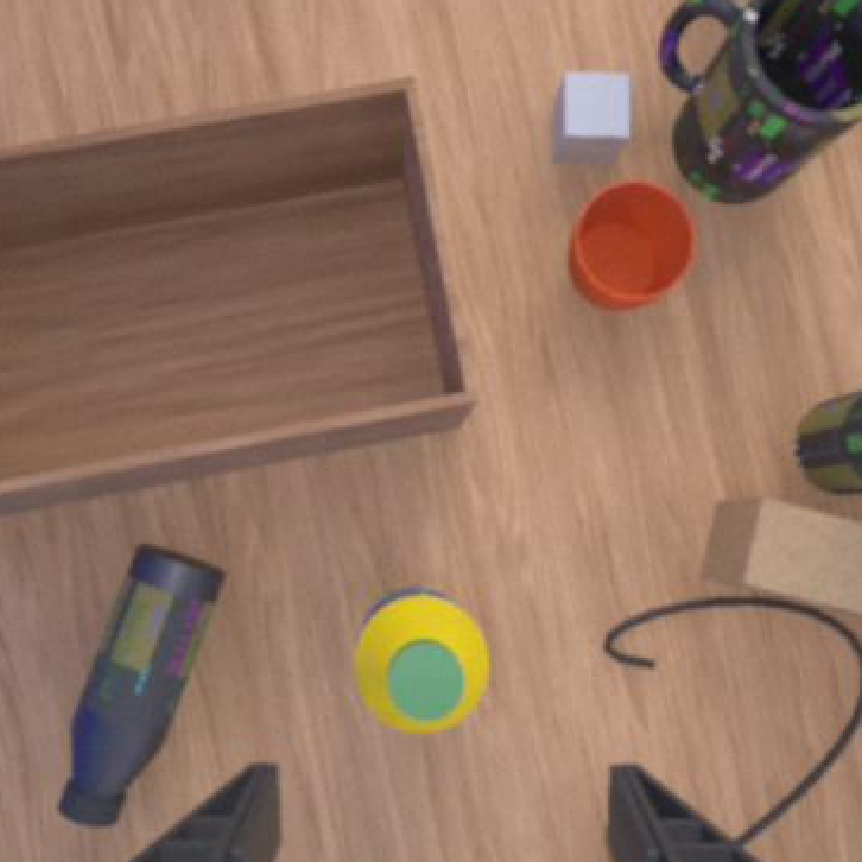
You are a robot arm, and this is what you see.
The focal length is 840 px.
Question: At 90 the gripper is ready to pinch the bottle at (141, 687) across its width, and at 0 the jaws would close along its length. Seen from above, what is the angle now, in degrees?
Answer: 70°

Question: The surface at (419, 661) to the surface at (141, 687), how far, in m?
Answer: 0.157 metres

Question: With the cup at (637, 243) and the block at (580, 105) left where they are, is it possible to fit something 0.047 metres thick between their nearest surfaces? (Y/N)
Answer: N

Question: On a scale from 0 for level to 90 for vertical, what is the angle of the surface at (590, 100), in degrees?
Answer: 0°

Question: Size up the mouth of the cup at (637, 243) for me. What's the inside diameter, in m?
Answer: 0.057 metres

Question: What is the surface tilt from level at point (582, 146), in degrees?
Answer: 88°

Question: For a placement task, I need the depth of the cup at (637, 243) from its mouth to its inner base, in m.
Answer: 0.041 metres

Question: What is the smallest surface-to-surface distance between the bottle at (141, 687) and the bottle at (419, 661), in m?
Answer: 0.074 metres

